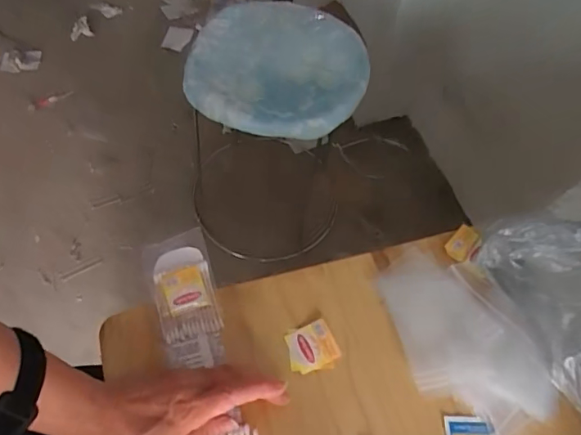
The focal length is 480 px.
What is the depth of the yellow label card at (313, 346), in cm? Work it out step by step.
Edge pixels: (290, 368), (339, 346)
Physical size ≈ 5.0 cm
Size in pixels = √((339 − 290)² + (368 − 346)²) = 54 px
Distance from the camera = focal length × physical size / size in pixels = 480 × 5.0 / 54 = 44.4 cm
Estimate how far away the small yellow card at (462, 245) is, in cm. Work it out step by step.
Edge pixels: (475, 228), (450, 258)
Physical size ≈ 4.3 cm
Size in pixels = √((475 − 450)² + (258 − 228)²) = 39 px
Distance from the camera = focal length × physical size / size in pixels = 480 × 4.3 / 39 = 52.9 cm
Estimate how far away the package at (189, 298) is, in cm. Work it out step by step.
Edge pixels: (172, 238), (199, 367)
Physical size ≈ 13.3 cm
Size in pixels = √((199 − 172)² + (367 − 238)²) = 132 px
Distance from the camera = focal length × physical size / size in pixels = 480 × 13.3 / 132 = 48.4 cm
